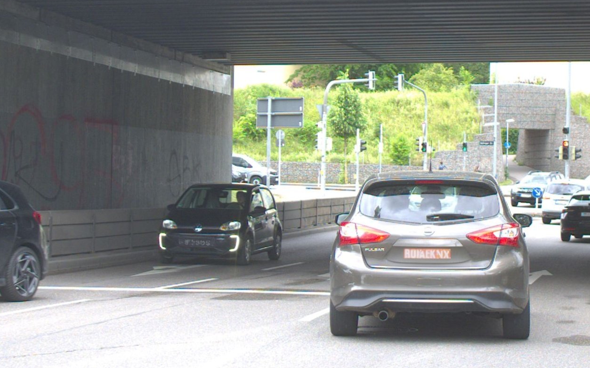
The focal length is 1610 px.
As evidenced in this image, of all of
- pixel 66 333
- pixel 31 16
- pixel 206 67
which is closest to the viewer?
pixel 66 333

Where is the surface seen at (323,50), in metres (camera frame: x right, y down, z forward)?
(0.73, -3.38, 41.11)

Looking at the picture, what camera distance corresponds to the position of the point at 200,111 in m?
42.6

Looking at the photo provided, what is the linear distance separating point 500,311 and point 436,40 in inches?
1001

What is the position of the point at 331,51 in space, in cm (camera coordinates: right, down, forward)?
(94, -341, 4178)

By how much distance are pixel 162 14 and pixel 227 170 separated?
486 inches

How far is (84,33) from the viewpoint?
112ft

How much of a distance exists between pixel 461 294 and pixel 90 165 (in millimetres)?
22131

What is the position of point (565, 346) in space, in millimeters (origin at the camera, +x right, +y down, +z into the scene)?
(2363, 1412, 14172)

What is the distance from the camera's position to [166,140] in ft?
131

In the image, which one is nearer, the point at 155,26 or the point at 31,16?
the point at 31,16

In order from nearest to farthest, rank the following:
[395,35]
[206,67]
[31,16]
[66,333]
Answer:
[66,333] < [31,16] < [395,35] < [206,67]

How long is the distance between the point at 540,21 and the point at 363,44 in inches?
246

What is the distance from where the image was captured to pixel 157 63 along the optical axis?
128 feet

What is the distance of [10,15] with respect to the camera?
99.7 ft

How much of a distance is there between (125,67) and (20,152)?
6315 millimetres

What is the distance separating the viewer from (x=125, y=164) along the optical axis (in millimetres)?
36857

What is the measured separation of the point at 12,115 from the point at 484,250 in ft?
60.8

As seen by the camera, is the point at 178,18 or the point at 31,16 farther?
the point at 178,18

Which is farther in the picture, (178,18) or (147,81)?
(147,81)

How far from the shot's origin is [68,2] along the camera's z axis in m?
31.2

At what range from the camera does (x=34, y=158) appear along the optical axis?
31.6m

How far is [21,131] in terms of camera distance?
30.9 meters
